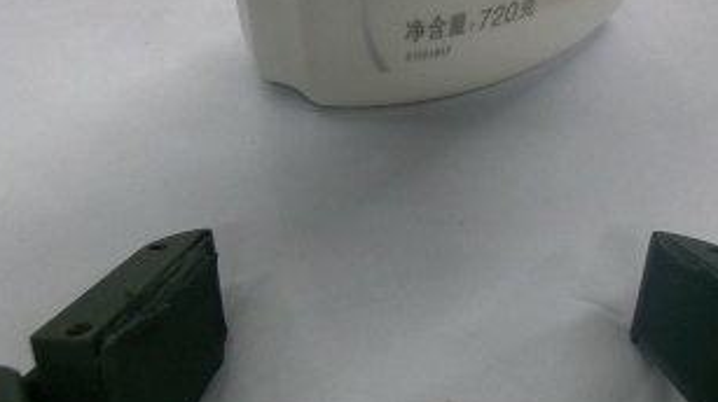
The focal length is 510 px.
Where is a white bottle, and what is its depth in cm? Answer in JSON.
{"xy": [366, 45], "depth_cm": 10.4}
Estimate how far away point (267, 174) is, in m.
0.118
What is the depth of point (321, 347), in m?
0.101
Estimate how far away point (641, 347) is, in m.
0.099
